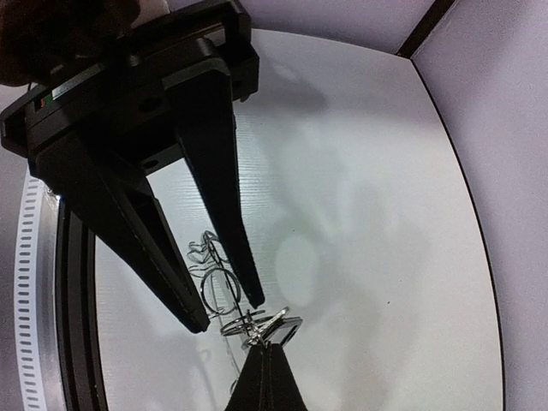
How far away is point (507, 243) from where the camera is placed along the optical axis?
46.8cm

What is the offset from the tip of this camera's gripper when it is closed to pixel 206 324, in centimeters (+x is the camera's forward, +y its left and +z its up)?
(0.8, 2.3, 0.8)

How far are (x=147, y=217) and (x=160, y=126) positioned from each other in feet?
0.12

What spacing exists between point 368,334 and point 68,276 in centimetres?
42.0

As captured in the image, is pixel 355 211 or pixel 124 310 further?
pixel 355 211

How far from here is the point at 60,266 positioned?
12.35 inches

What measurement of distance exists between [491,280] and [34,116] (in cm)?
72.2

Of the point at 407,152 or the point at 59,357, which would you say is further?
the point at 407,152

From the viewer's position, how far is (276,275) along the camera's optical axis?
38.1 cm

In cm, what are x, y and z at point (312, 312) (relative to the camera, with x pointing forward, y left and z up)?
(37.3, -6.1, -14.4)

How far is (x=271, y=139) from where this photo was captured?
459 mm

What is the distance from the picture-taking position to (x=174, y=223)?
1.227ft

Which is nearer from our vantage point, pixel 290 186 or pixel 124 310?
pixel 124 310

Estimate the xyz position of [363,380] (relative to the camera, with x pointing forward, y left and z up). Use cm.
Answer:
(35.1, -13.8, -24.8)

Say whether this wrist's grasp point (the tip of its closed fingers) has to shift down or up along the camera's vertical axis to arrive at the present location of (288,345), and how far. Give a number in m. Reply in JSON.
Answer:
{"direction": "down", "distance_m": 0.129}

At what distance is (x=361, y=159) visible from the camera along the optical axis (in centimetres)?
48.9

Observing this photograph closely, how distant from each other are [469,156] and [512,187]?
13.8 centimetres

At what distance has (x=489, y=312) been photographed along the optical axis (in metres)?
0.45

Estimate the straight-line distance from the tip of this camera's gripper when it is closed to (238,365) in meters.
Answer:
0.28

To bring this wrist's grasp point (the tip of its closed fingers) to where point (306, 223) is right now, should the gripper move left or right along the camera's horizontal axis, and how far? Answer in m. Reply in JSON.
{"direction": "right", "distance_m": 0.057}

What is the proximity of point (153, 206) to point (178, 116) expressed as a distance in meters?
0.06

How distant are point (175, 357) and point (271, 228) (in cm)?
21.3

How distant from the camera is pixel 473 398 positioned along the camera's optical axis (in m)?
0.37

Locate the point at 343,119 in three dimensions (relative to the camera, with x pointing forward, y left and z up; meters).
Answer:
(0.515, -0.143, 0.160)

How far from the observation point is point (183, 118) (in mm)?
80

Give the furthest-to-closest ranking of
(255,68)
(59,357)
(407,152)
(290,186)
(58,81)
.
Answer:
(407,152)
(290,186)
(59,357)
(255,68)
(58,81)

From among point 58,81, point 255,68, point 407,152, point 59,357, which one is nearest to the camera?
point 58,81
